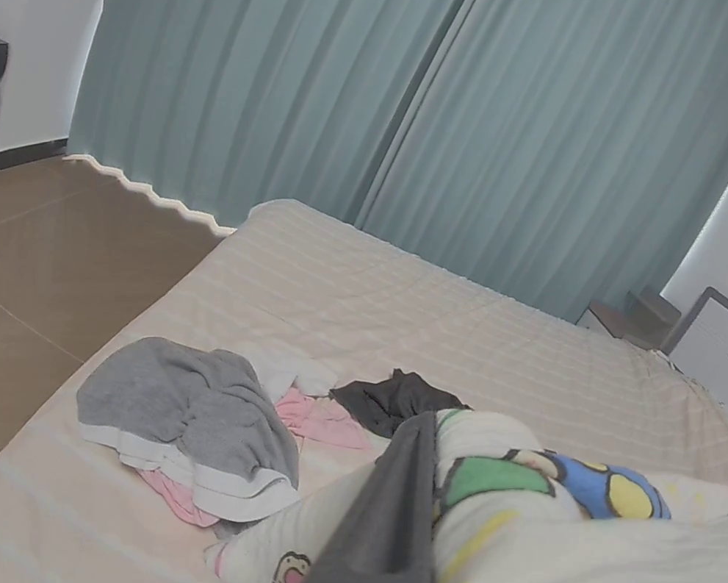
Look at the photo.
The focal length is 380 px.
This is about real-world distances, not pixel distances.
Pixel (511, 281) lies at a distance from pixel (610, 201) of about 2 feet.
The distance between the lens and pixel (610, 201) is 5 feet.
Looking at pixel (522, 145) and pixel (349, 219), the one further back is pixel (349, 219).
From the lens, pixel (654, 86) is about 4 feet away.
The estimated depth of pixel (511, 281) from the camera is 6 feet.
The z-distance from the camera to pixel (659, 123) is 4 feet.
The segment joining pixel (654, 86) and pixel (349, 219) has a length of 5 feet.
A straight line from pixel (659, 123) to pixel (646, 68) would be 1 foot long.
